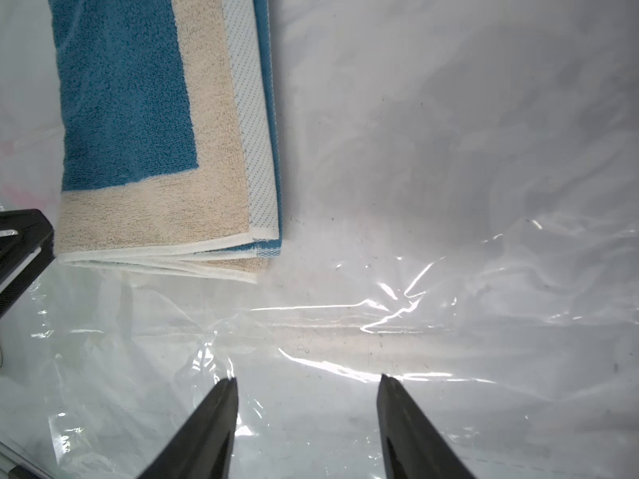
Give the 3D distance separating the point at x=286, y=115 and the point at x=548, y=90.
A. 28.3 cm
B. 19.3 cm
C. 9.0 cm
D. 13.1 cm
D.

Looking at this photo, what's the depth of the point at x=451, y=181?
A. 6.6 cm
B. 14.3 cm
B.

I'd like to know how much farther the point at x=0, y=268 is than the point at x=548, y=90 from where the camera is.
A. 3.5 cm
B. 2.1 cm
B.

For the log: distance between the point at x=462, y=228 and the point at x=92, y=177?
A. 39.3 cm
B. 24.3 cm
B.

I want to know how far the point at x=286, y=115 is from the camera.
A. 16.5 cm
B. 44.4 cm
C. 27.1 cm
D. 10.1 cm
A.

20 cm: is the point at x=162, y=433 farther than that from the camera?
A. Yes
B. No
A.

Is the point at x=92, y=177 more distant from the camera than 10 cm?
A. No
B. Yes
B.

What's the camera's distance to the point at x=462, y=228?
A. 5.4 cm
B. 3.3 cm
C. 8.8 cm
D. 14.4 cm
D.

